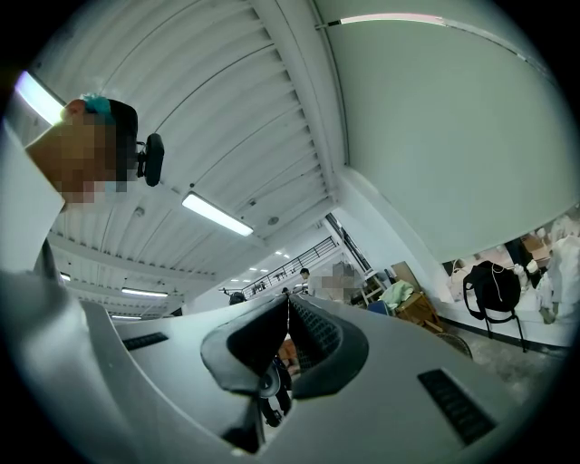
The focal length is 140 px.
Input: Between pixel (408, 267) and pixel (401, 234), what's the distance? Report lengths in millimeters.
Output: about 542 millimeters
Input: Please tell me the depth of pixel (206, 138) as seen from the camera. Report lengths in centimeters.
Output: about 109.2 centimeters
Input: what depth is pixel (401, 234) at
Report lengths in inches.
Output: about 52.2 inches
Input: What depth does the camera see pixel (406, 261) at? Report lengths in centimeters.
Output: about 141.4 centimeters
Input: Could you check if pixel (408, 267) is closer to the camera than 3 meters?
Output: yep
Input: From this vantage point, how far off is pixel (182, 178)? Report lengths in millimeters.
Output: about 1277 millimeters
